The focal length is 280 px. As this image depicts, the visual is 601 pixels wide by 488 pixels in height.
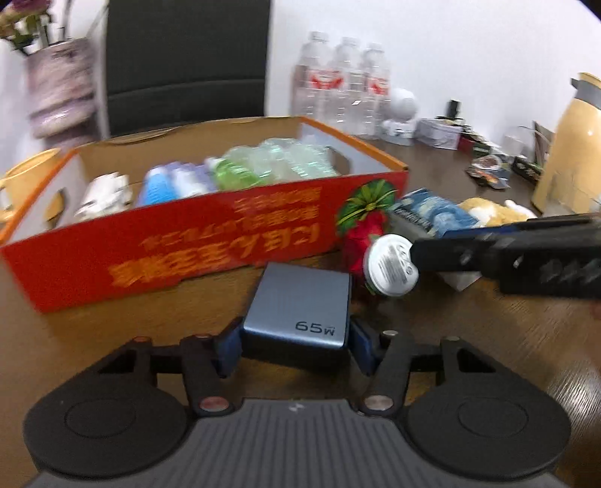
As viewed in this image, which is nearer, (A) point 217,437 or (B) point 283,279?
(A) point 217,437

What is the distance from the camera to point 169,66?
0.305 m

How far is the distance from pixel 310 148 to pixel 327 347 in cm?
24.2

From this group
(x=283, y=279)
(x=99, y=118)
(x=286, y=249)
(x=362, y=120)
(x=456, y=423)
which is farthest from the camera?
(x=362, y=120)

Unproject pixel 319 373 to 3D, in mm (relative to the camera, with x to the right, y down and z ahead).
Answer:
(12, 68, 149)

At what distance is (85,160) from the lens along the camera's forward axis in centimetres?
27.5

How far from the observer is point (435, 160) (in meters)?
0.527

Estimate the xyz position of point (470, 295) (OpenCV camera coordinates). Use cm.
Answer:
(14.5, 3.5, 20.5)

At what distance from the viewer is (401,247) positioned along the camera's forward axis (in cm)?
16.5

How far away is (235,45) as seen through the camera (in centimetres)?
31.7

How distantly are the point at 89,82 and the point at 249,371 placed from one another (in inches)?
18.55

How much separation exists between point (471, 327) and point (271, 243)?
165 millimetres

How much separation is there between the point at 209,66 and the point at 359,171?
0.273 meters

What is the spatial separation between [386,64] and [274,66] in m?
0.244

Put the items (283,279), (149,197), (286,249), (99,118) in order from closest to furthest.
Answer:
(283,279), (286,249), (149,197), (99,118)

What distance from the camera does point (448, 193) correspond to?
1.259ft

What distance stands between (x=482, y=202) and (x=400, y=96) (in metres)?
0.412

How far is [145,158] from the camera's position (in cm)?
31.6

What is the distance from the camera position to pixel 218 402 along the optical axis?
0.198 ft

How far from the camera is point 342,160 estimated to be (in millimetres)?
304

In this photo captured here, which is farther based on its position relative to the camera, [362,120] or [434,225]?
[362,120]

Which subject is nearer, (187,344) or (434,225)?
(187,344)

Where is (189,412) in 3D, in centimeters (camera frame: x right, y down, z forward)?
(-2.6, 3.8, 5.6)
